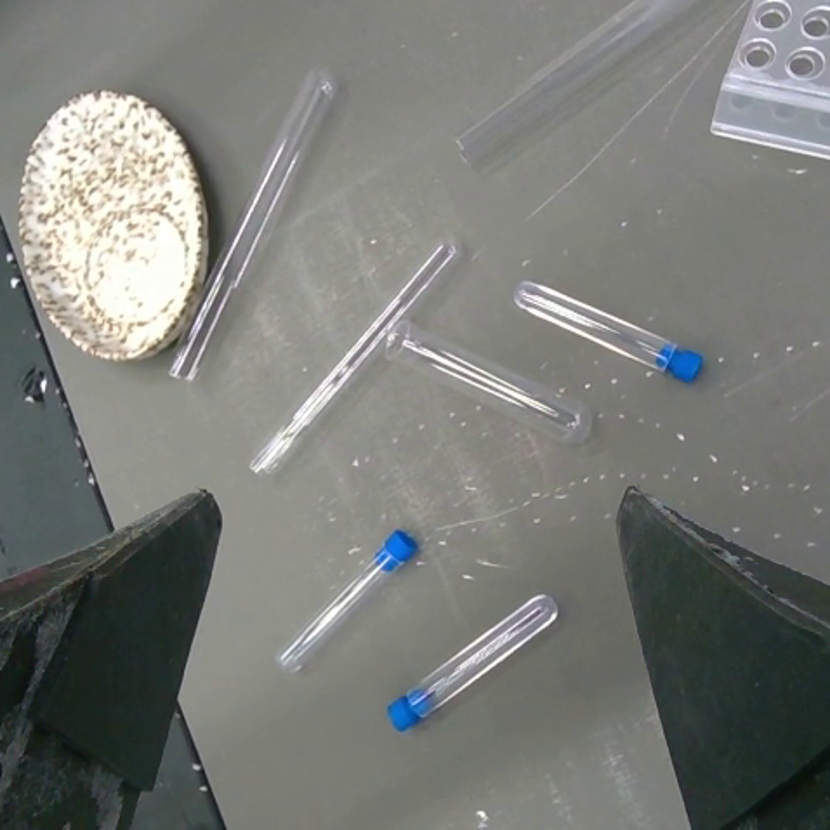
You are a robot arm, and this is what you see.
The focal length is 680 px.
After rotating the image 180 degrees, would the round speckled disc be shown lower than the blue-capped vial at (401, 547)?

yes

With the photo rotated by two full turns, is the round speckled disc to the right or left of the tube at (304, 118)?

left

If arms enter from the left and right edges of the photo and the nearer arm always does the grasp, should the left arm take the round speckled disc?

yes

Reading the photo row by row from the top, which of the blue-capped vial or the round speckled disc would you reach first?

the round speckled disc

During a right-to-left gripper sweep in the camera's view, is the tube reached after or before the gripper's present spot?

after

